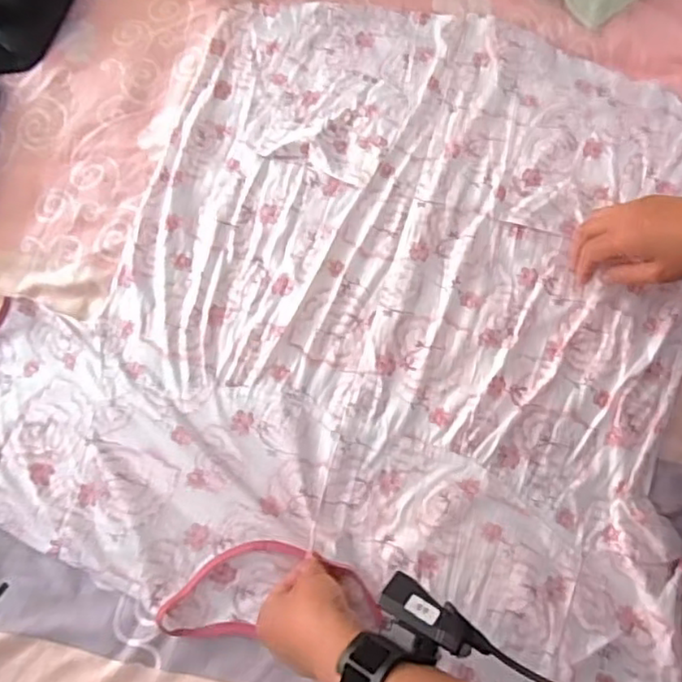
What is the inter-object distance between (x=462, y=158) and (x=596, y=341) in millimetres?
227

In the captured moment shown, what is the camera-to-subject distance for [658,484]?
22.88 inches

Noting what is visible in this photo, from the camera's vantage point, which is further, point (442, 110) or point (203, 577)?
point (442, 110)

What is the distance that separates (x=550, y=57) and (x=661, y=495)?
460 millimetres

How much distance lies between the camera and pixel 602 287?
0.59 m

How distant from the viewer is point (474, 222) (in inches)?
24.63

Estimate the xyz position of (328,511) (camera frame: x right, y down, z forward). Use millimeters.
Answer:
(-7, 150, 599)

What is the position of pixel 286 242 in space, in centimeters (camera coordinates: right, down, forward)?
(-5.1, -10.0, 65.0)

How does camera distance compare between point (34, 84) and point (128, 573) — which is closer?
point (128, 573)

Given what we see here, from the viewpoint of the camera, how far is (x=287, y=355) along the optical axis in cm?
62.6

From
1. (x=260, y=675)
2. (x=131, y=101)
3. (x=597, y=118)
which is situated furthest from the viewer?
(x=131, y=101)

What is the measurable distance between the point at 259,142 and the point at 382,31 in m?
0.18

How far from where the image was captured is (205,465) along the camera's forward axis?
613 mm

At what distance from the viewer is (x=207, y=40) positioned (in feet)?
2.33

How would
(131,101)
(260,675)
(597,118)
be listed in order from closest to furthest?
(260,675), (597,118), (131,101)

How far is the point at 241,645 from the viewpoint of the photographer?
0.57m

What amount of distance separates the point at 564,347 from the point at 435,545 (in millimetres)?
214

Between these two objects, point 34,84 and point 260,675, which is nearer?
point 260,675

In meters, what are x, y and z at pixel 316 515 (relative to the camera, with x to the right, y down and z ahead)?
(-0.017, 0.152, 0.595)

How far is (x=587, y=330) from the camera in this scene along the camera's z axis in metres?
0.59

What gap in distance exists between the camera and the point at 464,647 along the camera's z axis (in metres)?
0.46

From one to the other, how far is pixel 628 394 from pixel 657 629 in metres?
0.20

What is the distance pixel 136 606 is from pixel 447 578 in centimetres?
26.6
